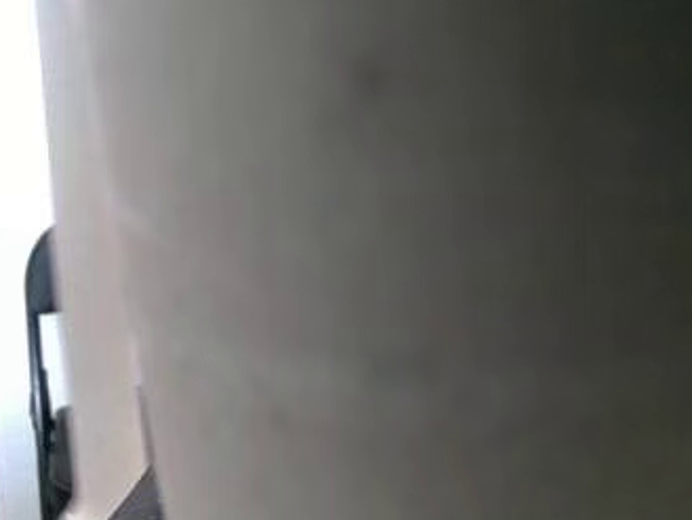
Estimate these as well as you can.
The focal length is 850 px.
What's the depth to point <371, 87>?
Answer: Close to 0.062 metres.
For this image, determine the depth of point <417, 177>.
Answer: About 0.063 metres from the camera.
Tell me how far into the scene point <644, 316> sits, measured from the camera.
Answer: The depth is 0.063 metres.
How far back from the lens is point <293, 114>?
Answer: About 0.065 metres.
So how far away from us is point <343, 121> in this picture?
Answer: Somewhere near 0.064 metres.
Is point <388, 140> more distant from the camera than 0.14 metres? (Y/N)
Answer: N
camera to point <524, 264> distance pls
Answer: Maybe 0.063 metres.
